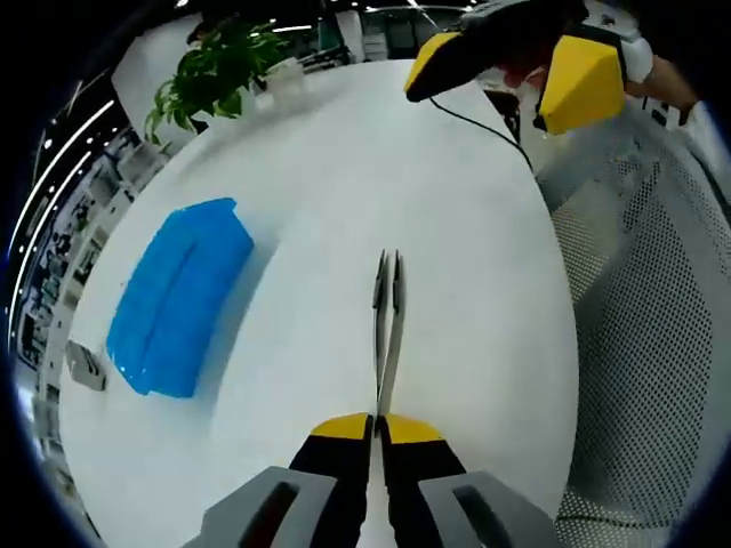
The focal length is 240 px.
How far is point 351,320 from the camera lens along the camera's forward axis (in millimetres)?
152

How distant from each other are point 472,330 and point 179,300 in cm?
19.5

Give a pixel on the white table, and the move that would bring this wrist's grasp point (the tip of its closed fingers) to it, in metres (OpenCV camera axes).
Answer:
(344, 171), offset (-0.041, -0.193, 0.120)

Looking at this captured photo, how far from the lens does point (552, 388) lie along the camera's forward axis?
11.2cm

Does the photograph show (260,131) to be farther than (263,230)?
Yes

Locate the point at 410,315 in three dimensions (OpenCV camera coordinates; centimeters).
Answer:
(2.0, 1.3, 14.8)

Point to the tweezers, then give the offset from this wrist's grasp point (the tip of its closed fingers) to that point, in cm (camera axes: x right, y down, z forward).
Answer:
(395, 299), offset (0.7, -5.6, 3.4)

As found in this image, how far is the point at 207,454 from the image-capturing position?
0.371ft

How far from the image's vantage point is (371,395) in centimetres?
12.8

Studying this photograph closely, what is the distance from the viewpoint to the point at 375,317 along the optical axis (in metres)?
0.15

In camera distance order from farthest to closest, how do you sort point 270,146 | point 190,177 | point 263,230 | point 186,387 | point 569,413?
point 190,177
point 270,146
point 263,230
point 186,387
point 569,413

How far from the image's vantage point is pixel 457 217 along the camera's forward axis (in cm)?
18.3

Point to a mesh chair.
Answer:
[651, 320]

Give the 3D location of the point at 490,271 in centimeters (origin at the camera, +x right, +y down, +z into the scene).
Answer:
(7.9, -1.7, 15.6)

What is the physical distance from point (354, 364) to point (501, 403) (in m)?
0.09

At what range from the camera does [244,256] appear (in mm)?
191

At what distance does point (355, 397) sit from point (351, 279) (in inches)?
3.14

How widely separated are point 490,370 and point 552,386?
4.5 centimetres

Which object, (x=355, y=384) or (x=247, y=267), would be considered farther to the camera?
(x=247, y=267)

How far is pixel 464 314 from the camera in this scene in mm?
144
